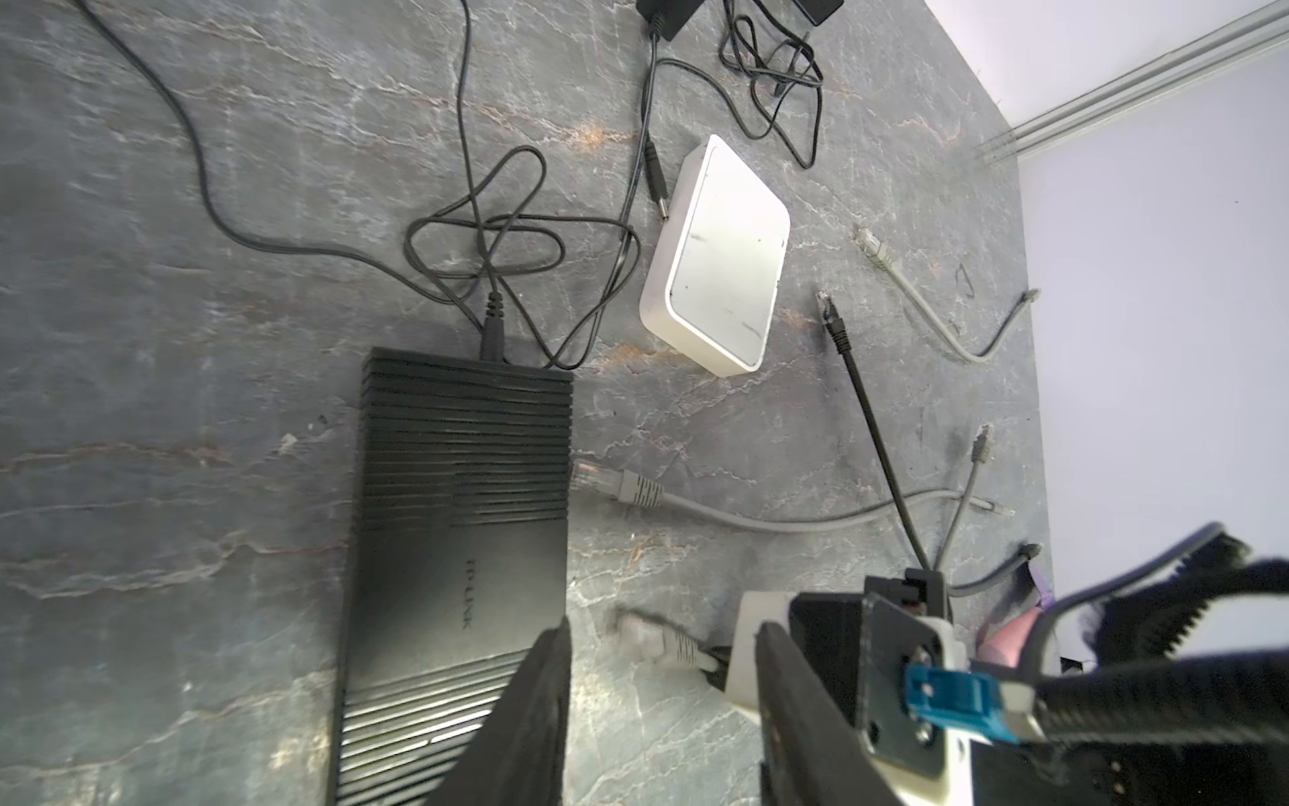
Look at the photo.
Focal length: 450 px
Operator: Along whichever side is longest, how long is the white box at x=709, y=295? Roughly is fine.
Robot: ~11 cm
Operator: How far off is the white box at x=709, y=295 from whoever took this picture? Roughly is fine.
Robot: ~22 cm
